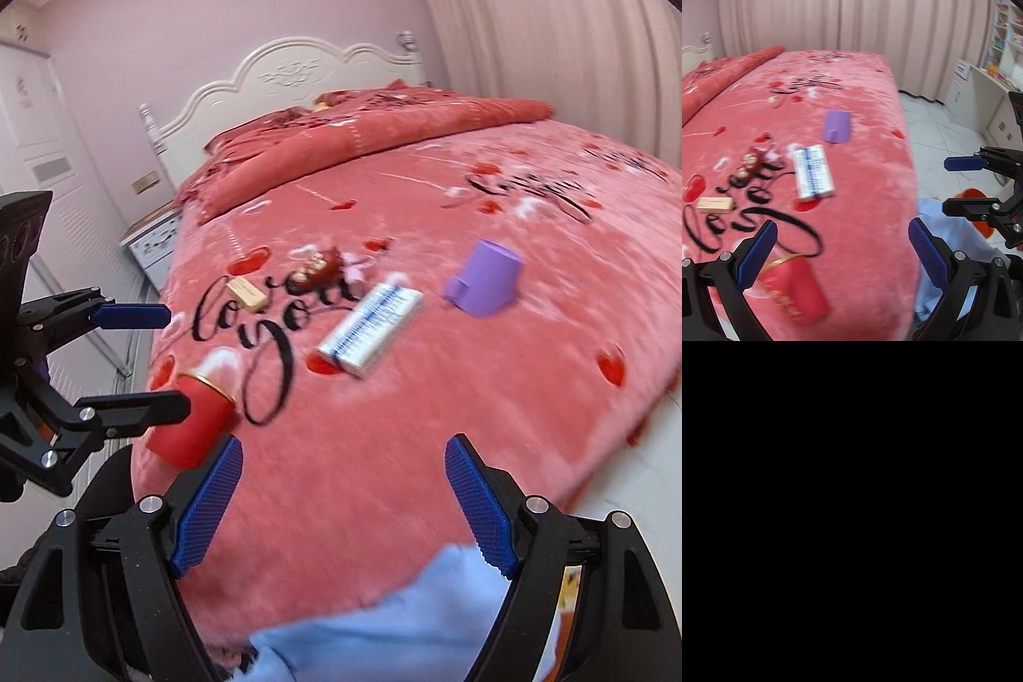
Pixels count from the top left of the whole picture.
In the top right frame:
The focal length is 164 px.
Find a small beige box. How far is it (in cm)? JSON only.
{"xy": [715, 205], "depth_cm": 24.5}
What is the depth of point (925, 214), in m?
0.284
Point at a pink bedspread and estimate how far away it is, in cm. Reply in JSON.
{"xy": [856, 187], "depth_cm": 29.4}
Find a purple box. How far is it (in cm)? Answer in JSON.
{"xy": [836, 126], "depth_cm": 34.8}
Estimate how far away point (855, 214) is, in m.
0.260
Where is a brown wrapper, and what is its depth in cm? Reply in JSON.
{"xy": [751, 163], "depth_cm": 28.8}
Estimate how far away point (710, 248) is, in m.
0.206
